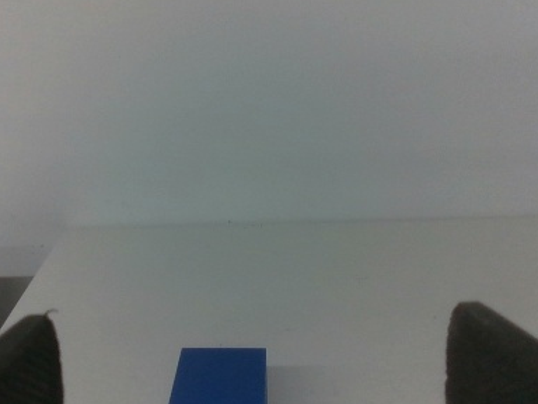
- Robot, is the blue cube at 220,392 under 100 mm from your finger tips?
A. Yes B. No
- B
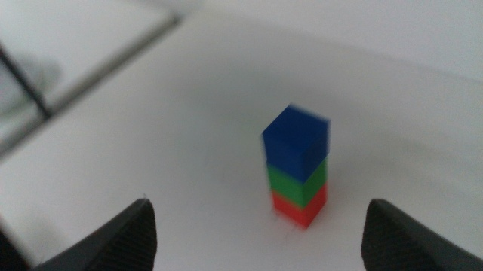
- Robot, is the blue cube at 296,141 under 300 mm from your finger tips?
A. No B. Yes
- B
